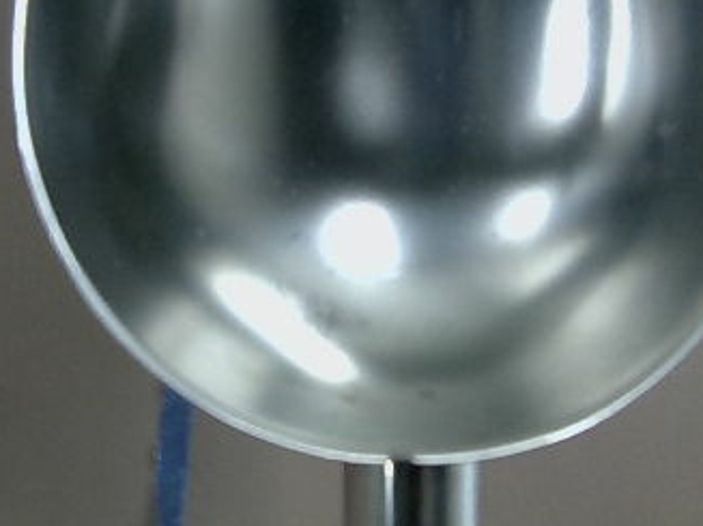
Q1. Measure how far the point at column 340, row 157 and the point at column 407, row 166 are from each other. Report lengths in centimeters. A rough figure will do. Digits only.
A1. 1

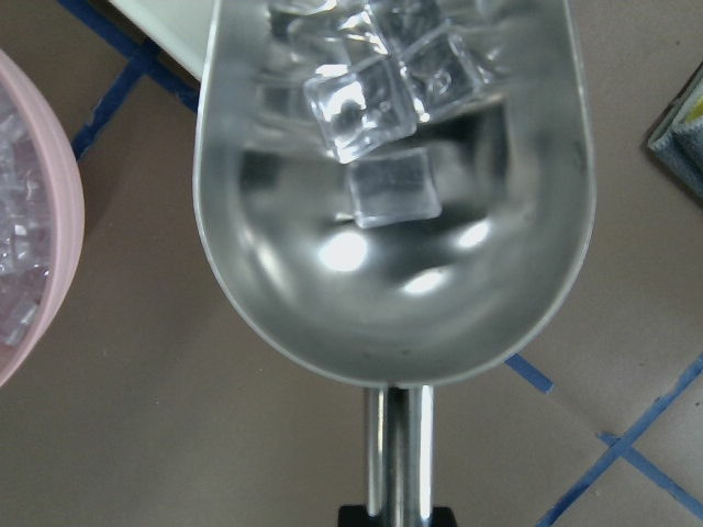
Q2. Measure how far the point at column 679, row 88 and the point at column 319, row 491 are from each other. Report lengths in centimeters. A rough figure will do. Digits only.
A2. 34

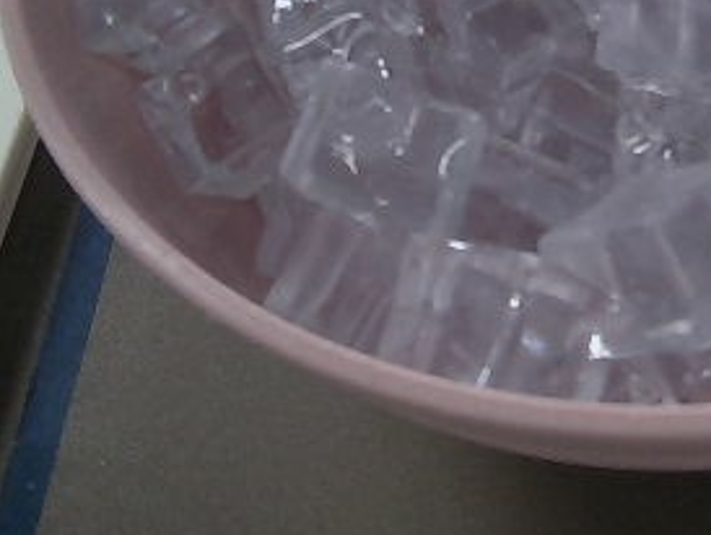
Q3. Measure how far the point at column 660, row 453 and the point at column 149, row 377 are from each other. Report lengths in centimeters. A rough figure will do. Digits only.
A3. 14

